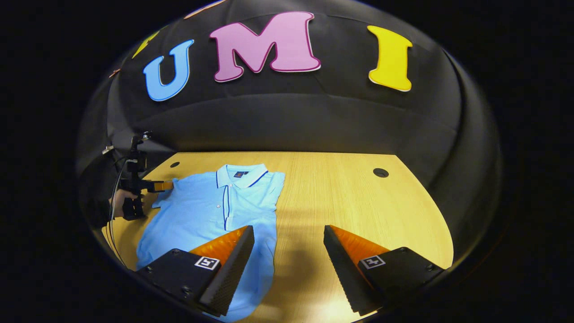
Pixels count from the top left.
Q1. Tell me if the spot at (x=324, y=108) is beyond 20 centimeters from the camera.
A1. yes

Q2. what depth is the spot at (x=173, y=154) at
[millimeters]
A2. 663 millimeters

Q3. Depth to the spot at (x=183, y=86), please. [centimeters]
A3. 36.3 centimeters

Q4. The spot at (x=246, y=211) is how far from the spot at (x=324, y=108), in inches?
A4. 15.6 inches

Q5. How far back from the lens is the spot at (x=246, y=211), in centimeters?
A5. 29.0 centimeters

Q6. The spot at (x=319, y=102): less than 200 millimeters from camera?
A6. no

